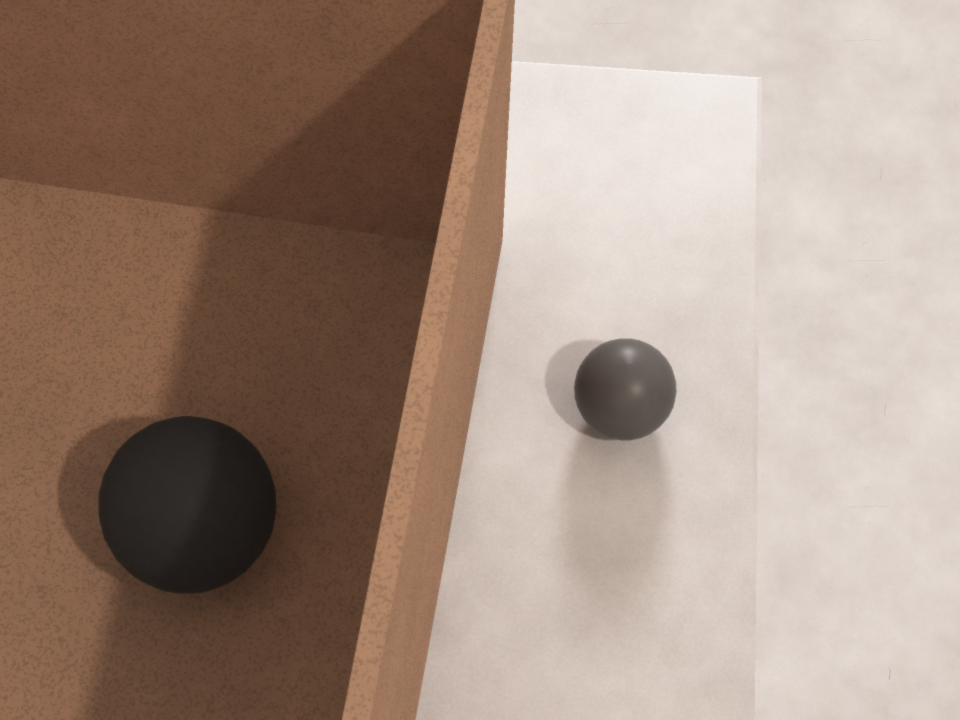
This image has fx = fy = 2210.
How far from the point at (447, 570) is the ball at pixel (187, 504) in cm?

9.9 centimeters.

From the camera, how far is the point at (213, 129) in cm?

74.3 centimeters.

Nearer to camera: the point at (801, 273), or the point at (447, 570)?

The point at (447, 570).

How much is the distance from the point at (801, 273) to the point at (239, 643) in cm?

91.4 centimeters.

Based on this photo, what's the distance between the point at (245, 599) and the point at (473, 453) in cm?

9.3 centimeters.

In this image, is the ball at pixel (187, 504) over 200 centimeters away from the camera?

No.

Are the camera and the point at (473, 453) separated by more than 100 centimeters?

No.

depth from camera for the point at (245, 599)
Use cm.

72.5 centimeters.

